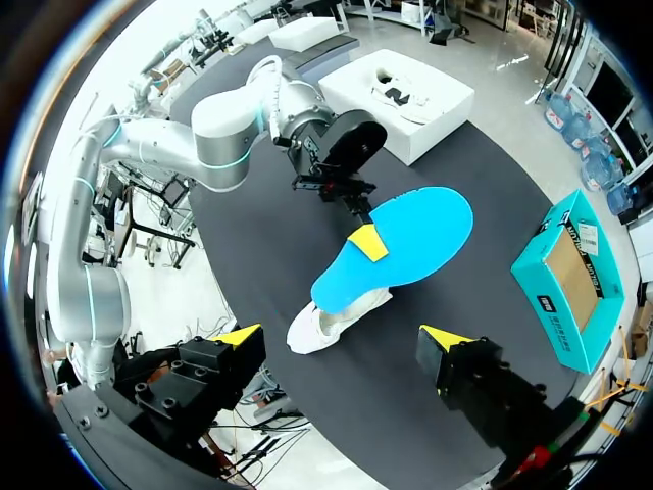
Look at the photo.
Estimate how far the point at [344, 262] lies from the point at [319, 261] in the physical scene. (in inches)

11.6 in

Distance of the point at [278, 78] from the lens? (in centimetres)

21.7 cm

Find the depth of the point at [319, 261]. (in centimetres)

55.2 cm

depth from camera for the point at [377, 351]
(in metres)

0.475 m

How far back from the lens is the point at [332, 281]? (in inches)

11.3 in

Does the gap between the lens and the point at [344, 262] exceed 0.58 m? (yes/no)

No

